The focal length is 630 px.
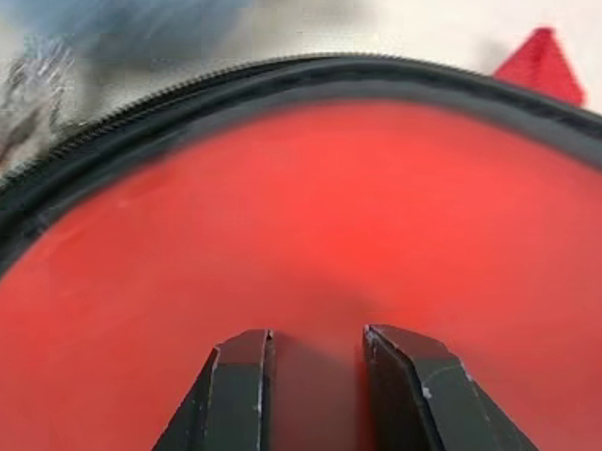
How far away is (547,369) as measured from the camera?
10.7 cm

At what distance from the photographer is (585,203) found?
126 mm

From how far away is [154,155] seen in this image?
114 mm

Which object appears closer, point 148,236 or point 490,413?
point 490,413

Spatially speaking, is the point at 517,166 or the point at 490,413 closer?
the point at 490,413

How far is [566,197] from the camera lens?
0.414 feet

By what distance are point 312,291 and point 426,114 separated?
1.79 inches

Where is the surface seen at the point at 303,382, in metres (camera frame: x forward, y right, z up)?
(0.099, 0.000, -0.025)

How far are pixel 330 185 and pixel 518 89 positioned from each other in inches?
1.75

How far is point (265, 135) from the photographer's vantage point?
122mm

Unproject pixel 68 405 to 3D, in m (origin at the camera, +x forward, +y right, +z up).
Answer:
(0.092, -0.036, -0.028)

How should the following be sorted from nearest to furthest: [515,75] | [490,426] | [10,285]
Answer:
[490,426], [10,285], [515,75]

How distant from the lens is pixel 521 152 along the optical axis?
12.9cm

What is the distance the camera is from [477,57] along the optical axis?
0.538ft

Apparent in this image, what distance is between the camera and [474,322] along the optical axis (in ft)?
0.360

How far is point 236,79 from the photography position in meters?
0.122

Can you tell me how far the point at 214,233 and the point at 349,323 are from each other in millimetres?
29

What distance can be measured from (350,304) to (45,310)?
0.170 ft

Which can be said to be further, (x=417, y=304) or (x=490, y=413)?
(x=417, y=304)

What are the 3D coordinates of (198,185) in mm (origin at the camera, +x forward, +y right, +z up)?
(115, -19, 7)

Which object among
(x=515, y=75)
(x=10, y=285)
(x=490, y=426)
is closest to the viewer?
(x=490, y=426)

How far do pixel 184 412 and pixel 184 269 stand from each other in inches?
1.52

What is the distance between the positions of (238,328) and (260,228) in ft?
0.065
